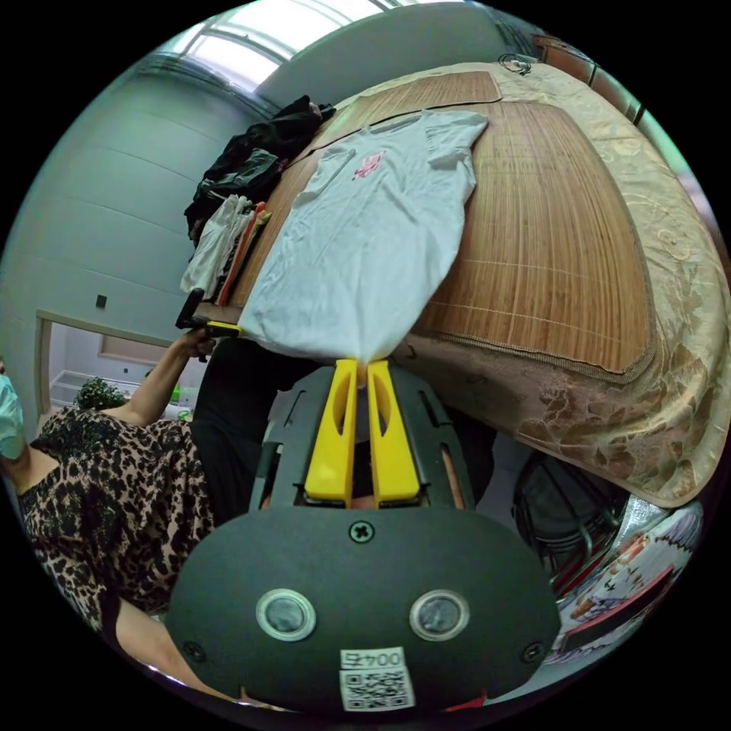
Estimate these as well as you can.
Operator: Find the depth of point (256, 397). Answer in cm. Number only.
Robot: 63.2
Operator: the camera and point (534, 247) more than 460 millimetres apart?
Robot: no
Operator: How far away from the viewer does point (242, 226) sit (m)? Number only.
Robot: 0.659
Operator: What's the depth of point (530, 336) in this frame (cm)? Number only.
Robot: 21.4
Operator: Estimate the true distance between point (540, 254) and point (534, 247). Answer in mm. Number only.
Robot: 15
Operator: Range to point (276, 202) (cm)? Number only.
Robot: 74.6
